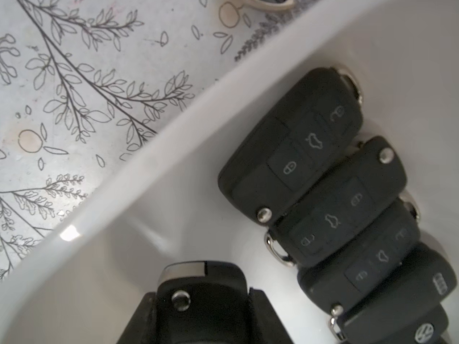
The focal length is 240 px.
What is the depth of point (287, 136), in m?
0.095
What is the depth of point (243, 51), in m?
0.103
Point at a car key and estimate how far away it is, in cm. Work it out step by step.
Location: (306, 132)
Endpoints: (265, 116), (323, 172)
Apparent span = √((323 - 265)² + (172 - 116)²) = 81 px
True span ≈ 3.4 cm
Depth = focal length · true span / apparent span = 240 · 3.4 / 81 = 10.1 cm
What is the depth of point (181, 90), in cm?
10.4
